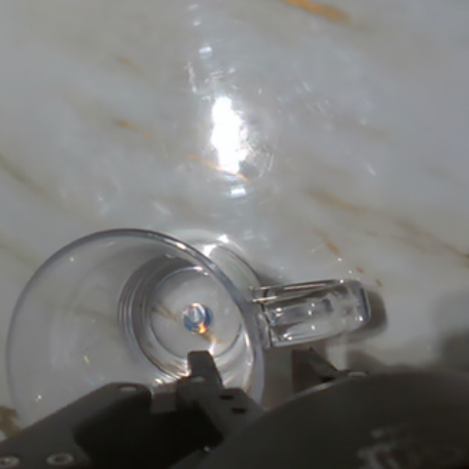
Grasp planning: width of the small handle @ column 315, row 310 (cm)?
2.9 cm.
how far away is the small handle @ column 315, row 310 from the camera in this shot
I need it in cm.
31.2 cm.
Looking at this picture, how long is the small handle @ column 315, row 310 (cm)?
5.6 cm.
